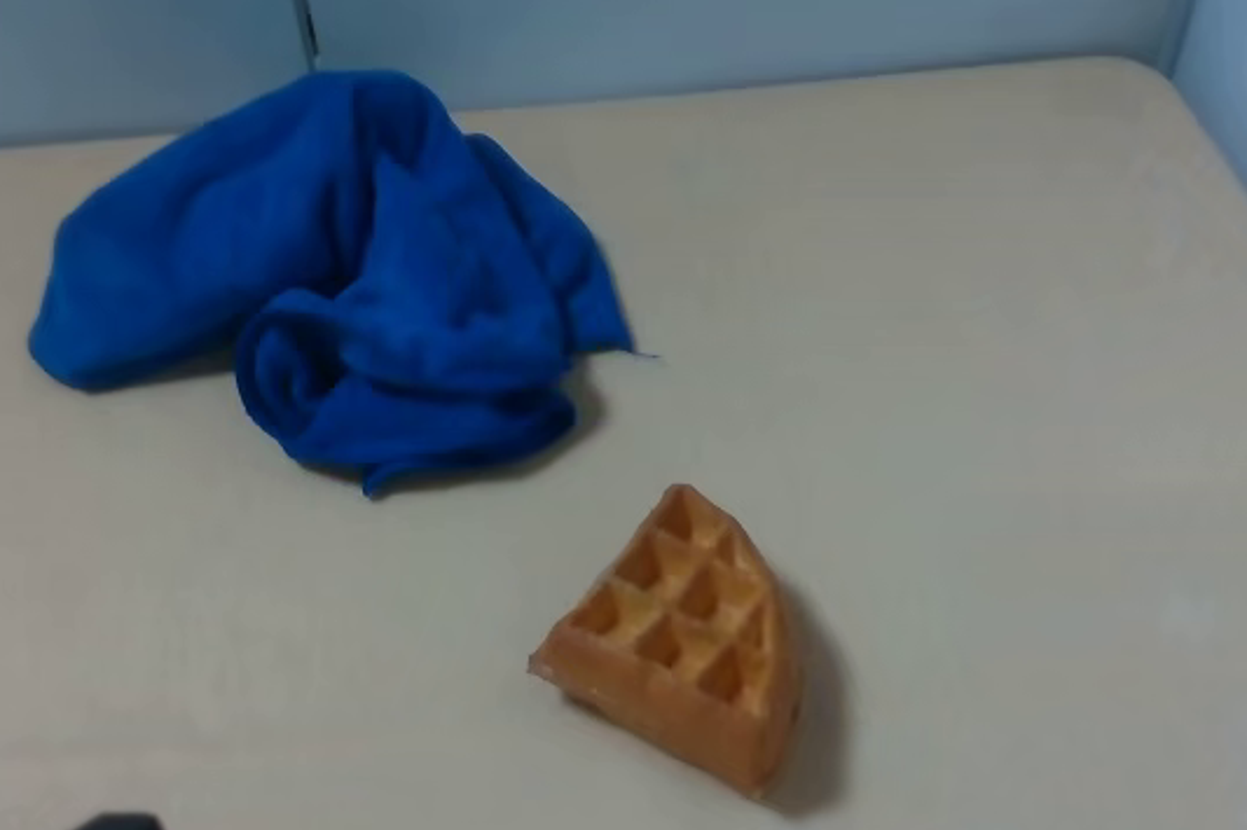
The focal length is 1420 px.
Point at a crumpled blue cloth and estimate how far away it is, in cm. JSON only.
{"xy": [342, 270], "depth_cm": 52.8}
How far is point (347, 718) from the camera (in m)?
0.44
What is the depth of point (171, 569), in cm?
48.0
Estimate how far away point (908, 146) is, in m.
0.64
